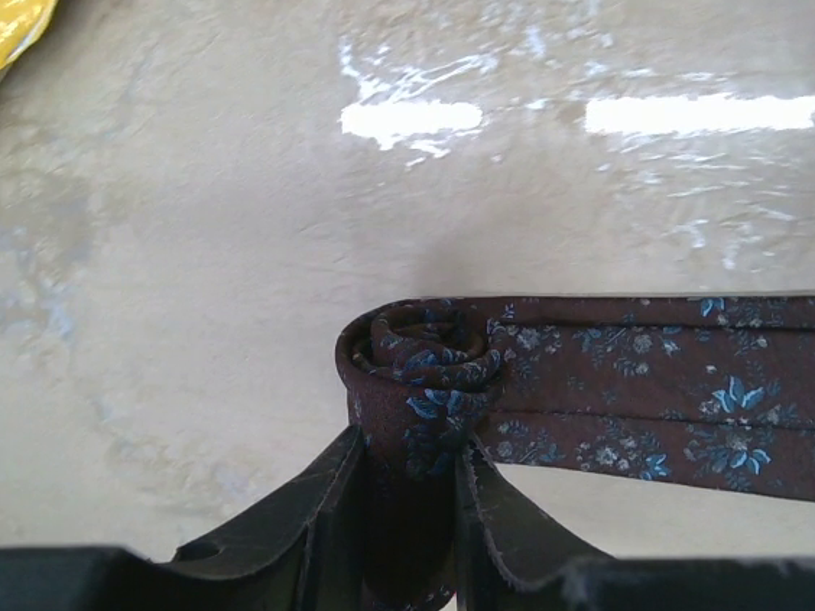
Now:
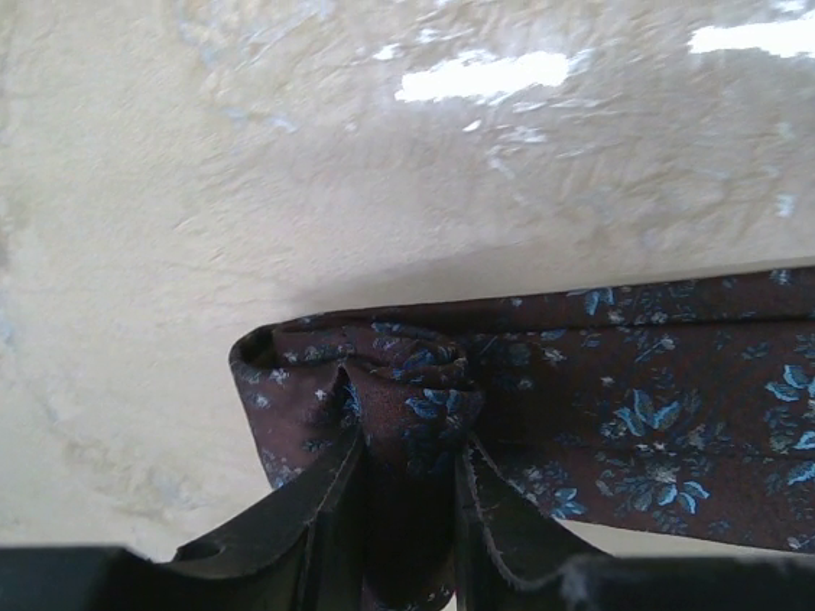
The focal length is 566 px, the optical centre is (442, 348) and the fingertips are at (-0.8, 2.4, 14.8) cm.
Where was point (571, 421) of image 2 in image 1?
[675, 399]
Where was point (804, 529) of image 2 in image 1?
out of view
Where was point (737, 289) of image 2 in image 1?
out of view
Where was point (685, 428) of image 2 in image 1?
[766, 407]
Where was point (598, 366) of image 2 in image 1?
[705, 356]
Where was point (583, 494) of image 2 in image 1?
[670, 459]
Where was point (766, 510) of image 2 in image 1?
[811, 472]
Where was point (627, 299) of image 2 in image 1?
[734, 307]
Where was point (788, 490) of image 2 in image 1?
out of view
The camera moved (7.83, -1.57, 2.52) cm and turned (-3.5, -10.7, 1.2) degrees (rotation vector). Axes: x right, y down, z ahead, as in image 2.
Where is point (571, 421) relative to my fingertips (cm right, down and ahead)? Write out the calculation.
In image 1: (675, 399)
Lens distortion: small
With the camera's turn undone = (675, 399) rotated by (3.5, 10.7, -1.2) degrees = (810, 361)
Shift in x = 810 − 571 = 239 px
Pixels from centre = 810 − 442 = 368 px
Depth = (focal length × move right − pixels from centre × move ahead) / shift = (566 × 7.83 − 368 × 2.52) / 239 = (4431.78 − 927.36) / 239 = 3504.42 / 239 = 14.7 cm
Right of the camera = (x − centre x) × depth / focal length = (571 − 442) × 14.7 / 566 = 3.4 cm
Down from the camera = (y − centre y) × depth / focal length = (421 − 348) × 14.7 / 566 = 1.9 cm
From the fingertips = (right, down, depth) − fingertips = (3.4, 1.9, 14.7) − (-0.8, 2.4, 14.8) = (4.2, -0.5, -0.1) cm
If I closed now, would that point be between the fingertips? maybe
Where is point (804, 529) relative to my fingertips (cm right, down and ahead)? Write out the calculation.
In image 1: out of view, so can't triangulate
Depth ≈ 14.0 cm
Right of the camera = (x − centre x) × depth / focal length = (804 − 442) × 14.0 / 566 = 9.0 cm
Down from the camera = (y − centre y) × depth / focal length = (529 − 348) × 14.0 / 566 = 4.5 cm
From the fingertips = (right, down, depth) − fingertips = (9.0, 4.5, 14.0) − (-0.8, 2.4, 14.8) = (9.8, 2.1, -0.8) cm
If I closed now, would that point be between the fingertips? no
